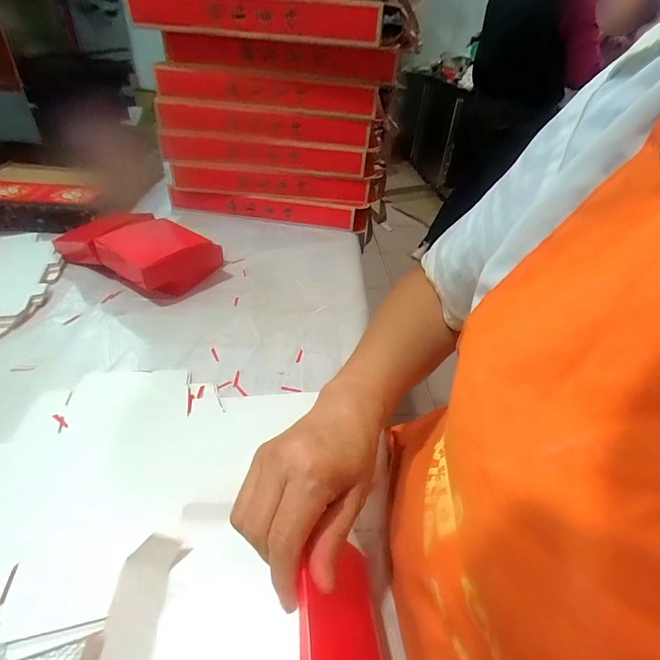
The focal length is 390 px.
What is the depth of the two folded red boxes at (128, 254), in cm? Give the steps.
Edges: (54, 241), (223, 265)
Real span ≈ 29.3 cm
Apparent span = √((223 - 54)² + (265 - 241)²) = 171 px
Distance from the camera = focal length · real span / apparent span = 390 · 29.3 / 171 = 66.8 cm
